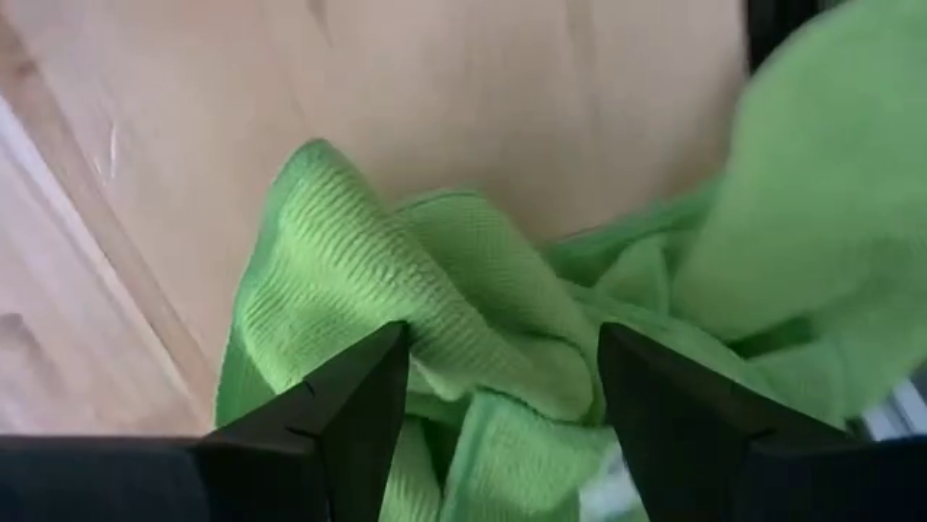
In the photo, the lime-green towel seen at (x=436, y=334) is found to the left of the gripper.
